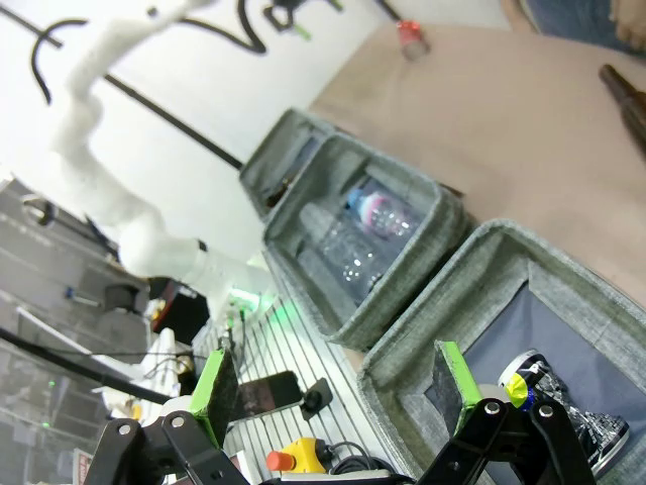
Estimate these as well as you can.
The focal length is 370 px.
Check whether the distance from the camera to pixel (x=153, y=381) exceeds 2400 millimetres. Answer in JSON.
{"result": false}
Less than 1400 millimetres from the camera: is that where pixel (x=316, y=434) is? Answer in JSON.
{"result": true}
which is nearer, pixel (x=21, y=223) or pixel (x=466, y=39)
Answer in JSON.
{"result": "pixel (x=466, y=39)"}
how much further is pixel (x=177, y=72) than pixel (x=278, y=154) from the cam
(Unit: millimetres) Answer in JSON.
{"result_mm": 282}
